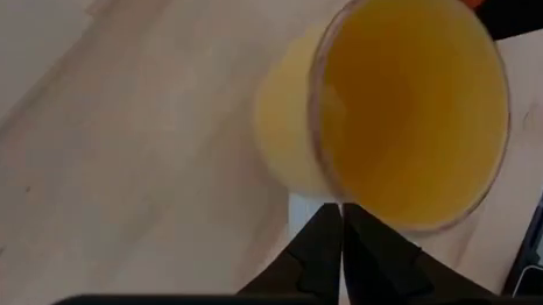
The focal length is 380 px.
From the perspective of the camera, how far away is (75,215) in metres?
0.185

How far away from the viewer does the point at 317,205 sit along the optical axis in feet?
0.754

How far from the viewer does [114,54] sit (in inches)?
7.51

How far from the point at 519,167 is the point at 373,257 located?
0.303 metres

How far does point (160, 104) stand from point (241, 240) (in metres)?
0.085

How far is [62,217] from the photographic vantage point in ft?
0.600

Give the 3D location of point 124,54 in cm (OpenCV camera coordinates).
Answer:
(-7.1, -4.8, 19.2)

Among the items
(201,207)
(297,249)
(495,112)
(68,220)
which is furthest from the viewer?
(201,207)

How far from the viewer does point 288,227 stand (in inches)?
8.82

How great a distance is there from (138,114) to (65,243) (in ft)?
0.226

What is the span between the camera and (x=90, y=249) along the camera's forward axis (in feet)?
0.614

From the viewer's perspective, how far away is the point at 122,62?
192mm

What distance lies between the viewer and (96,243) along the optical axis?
188mm

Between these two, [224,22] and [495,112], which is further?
[224,22]

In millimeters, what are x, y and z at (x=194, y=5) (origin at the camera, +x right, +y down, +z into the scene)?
(-40, -78, 204)

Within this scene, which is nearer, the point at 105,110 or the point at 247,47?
the point at 105,110

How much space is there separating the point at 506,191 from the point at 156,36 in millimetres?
287

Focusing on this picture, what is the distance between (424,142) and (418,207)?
32 millimetres

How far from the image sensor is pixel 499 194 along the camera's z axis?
11.55 inches

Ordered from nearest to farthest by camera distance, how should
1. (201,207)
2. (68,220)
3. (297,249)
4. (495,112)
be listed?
1. (297,249)
2. (495,112)
3. (68,220)
4. (201,207)

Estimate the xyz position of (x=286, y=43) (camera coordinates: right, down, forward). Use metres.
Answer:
(0.009, -0.064, 0.224)

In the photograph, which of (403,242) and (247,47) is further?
(247,47)

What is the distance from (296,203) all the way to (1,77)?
0.155m
